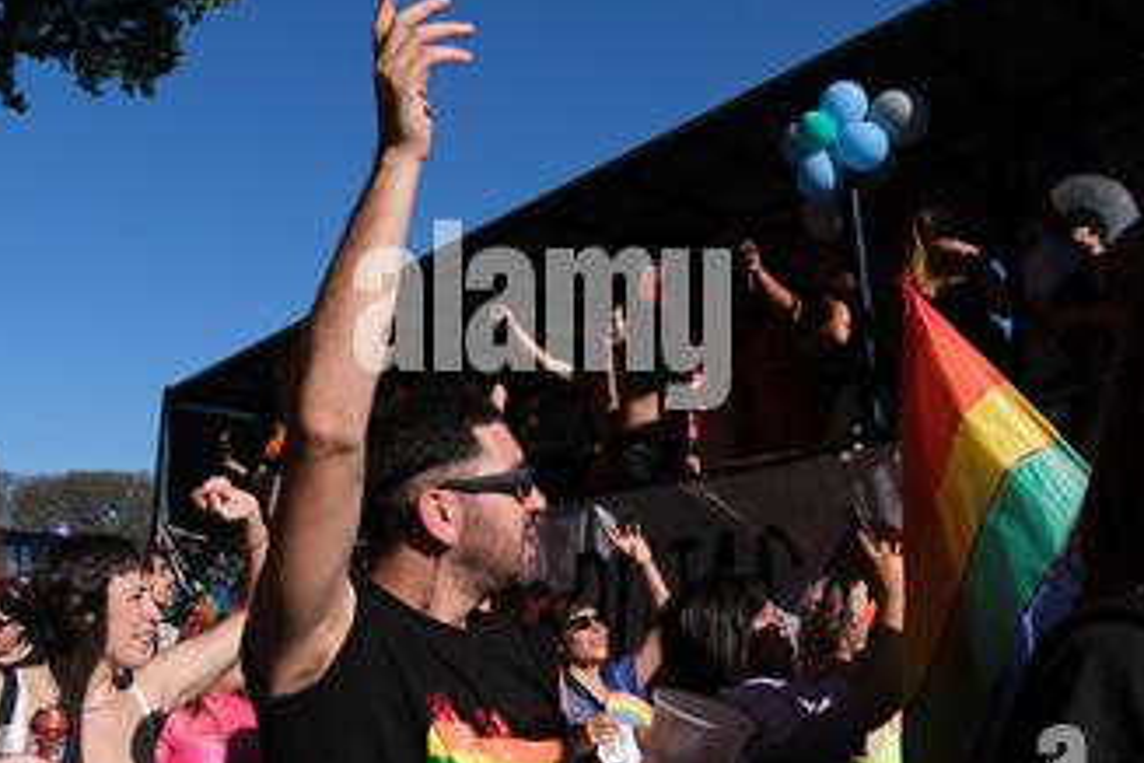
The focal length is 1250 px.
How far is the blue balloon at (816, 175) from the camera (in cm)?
600.4
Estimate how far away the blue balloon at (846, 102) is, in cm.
596.5
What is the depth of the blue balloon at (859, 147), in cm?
584.4
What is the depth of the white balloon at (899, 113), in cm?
595.3
